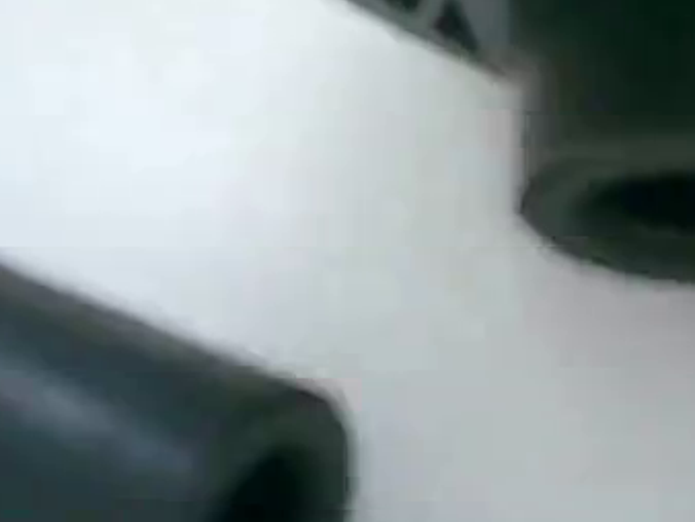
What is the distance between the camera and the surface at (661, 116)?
~3.0 inches
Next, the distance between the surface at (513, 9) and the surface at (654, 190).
~1.0 inches
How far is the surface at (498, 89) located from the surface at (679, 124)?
~1.7 inches
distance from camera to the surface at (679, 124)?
~3.0 inches
